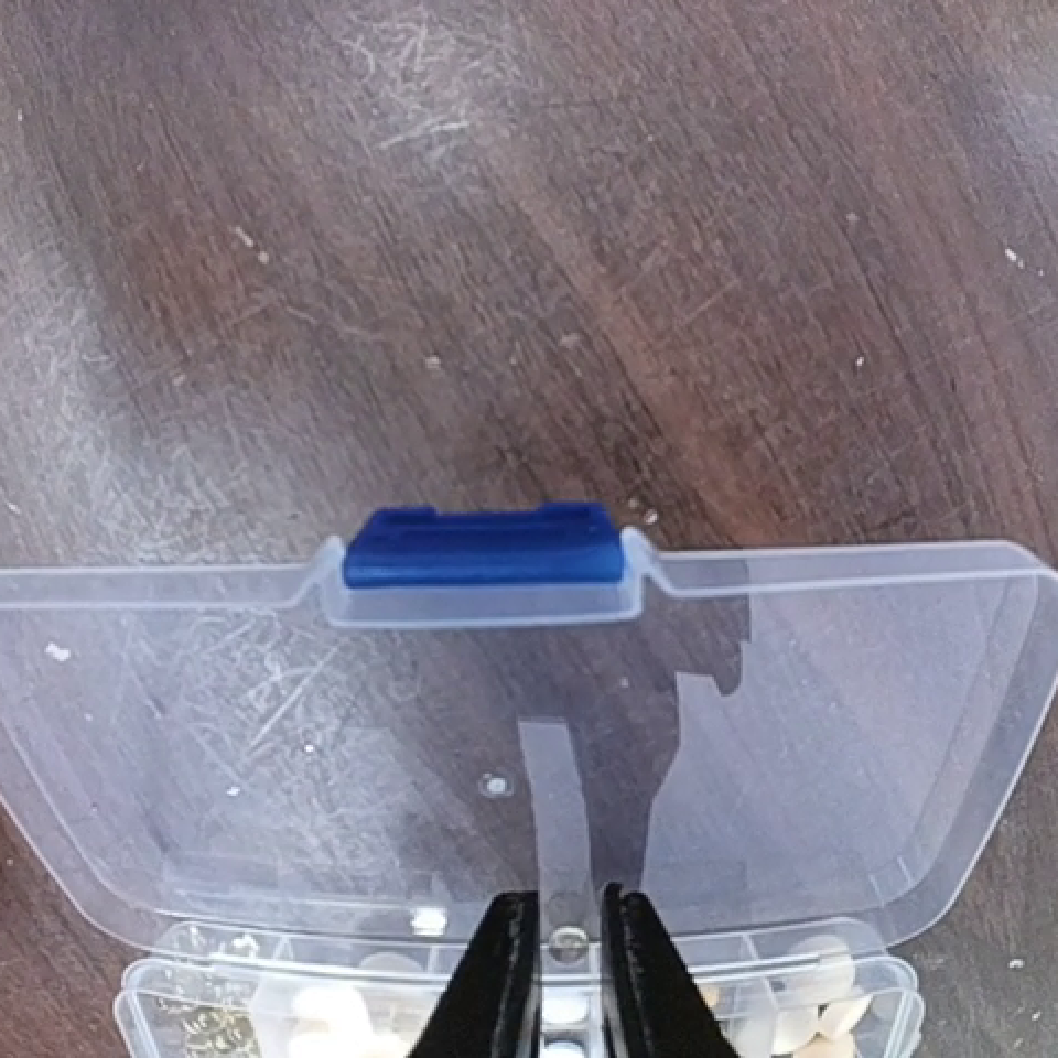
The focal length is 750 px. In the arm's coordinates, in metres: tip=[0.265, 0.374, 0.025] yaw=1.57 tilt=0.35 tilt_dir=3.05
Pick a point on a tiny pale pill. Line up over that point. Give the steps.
Tiny pale pill: at (840, 1015)
Going straight down, the gripper lands at: (569, 880)
Gap right in the picture ≈ 0.046 m
Gap up in the picture ≈ -0.030 m
Picture right, in the arm's axes = (cos(yaw), sin(yaw)) = (cos(1.57), sin(1.57)) = (0.001, 1.000)
Picture up, in the arm's axes = (-sin(yaw), cos(yaw)) = (-1.000, 0.001)
Move = gap right × picture right + gap up × picture up = 0.046 × (0.001, 1.000) + (-0.030) × (-1.000, 0.001) = (0.030, 0.046) m
Target = tip + move = (0.265, 0.374) + (0.030, 0.046) = (0.295, 0.420) m
Length of the move = √(0.030² + 0.046²) = 0.055 m
Lined up already (within 0.02 m)? 0.055 ≥ 0.02, so no
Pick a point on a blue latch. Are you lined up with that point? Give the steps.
Blue latch: at (560, 541)
Going straight down, the gripper lands at: (569, 880)
Gap right in the picture ≈ -0.001 m
Gap up in the picture ≈ 0.055 m
Picture right, in the arm's axes = (cos(yaw), sin(yaw)) = (cos(1.57), sin(1.57)) = (0.001, 1.000)
Picture up, in the arm's axes = (-sin(yaw), cos(yaw)) = (-1.000, 0.001)
Move = gap right × picture right + gap up × picture up = -0.001 × (0.001, 1.000) + 0.055 × (-1.000, 0.001) = (-0.055, -0.001) m
Target = tip + move = (0.265, 0.374) + (-0.055, -0.001) = (0.210, 0.373) m
Length of the move = √((-0.055)² + (-0.001)²) = 0.055 m
Lined up (within 0.02 m)? 0.055 ≥ 0.02, so no
